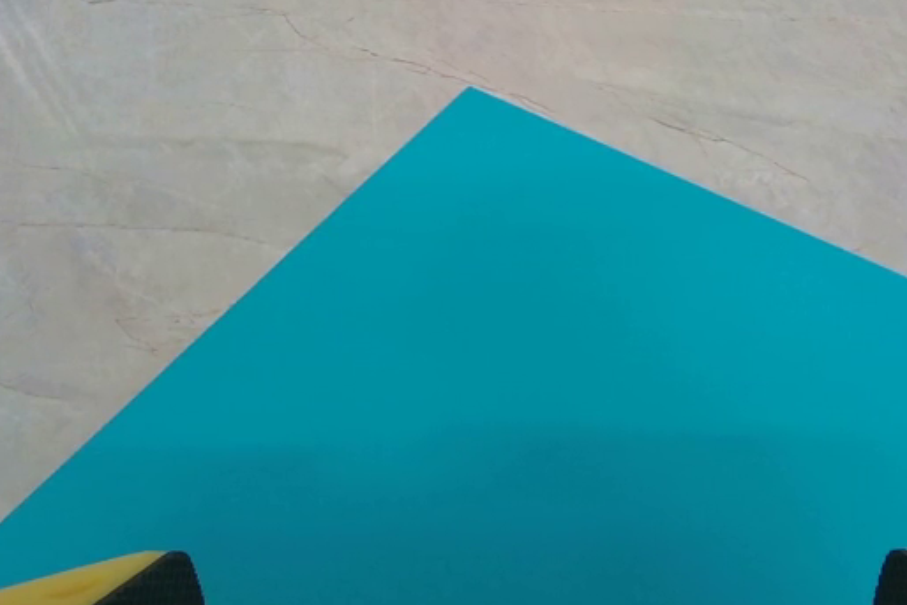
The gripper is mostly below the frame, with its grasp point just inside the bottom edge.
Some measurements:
Question: How far am I from the thin teal-blue paper sheet near (553, 457), measured at the fingertips (m)? Return JSON.
Answer: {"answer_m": 0.060}

